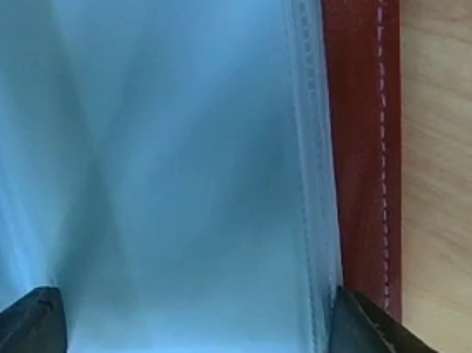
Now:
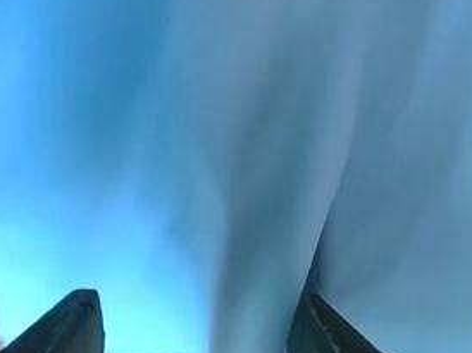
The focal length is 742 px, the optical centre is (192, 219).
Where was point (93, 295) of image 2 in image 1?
moved
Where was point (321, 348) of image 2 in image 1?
on the gripper
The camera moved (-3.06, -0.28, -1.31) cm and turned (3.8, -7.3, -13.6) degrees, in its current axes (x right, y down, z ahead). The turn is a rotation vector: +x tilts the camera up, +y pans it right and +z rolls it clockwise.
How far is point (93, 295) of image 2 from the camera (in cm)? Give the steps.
In image 1: it moved, so can't triangulate
Depth by eye ≈ 14.3 cm
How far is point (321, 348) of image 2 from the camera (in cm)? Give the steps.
In image 1: it moves with the camera, so can't triangulate
Depth by eye ≈ 10.8 cm
